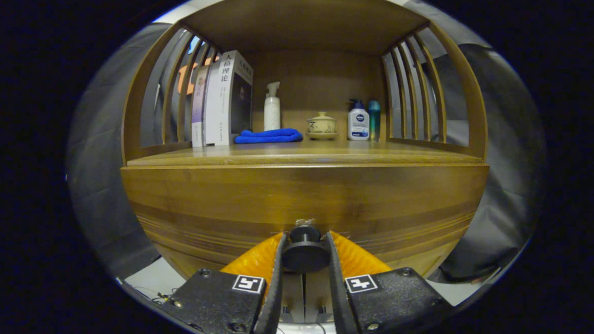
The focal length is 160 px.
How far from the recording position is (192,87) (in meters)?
0.279

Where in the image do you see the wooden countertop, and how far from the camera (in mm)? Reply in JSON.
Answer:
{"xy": [375, 153], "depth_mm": 135}

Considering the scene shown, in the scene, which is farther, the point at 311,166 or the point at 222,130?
the point at 222,130

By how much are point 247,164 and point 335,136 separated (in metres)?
0.314

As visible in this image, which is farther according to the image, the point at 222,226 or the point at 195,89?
the point at 195,89

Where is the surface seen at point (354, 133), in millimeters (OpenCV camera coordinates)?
(159, -108, 425)

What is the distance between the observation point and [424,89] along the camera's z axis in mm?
223

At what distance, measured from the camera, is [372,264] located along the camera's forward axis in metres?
0.076

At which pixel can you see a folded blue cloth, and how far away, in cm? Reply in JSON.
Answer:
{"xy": [268, 136], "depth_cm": 33.1}

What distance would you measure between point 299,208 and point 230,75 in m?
0.337

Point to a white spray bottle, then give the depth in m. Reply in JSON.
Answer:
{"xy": [272, 107], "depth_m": 0.408}

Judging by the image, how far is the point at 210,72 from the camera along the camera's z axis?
0.902 ft

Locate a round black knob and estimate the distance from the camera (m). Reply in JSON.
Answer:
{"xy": [305, 249], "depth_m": 0.099}

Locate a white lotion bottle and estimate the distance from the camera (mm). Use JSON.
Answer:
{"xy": [358, 122], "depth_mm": 415}

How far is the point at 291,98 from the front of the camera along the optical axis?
439mm

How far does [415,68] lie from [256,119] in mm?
470

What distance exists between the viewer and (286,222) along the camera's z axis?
133mm

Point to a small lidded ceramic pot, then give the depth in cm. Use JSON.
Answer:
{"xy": [321, 125], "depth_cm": 38.2}

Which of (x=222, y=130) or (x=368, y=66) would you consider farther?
(x=368, y=66)

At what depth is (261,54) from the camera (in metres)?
0.399

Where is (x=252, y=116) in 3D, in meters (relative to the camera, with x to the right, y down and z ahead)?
(-0.136, -0.175, 0.459)

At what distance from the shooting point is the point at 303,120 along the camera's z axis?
454 millimetres

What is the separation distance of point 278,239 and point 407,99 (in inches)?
17.14
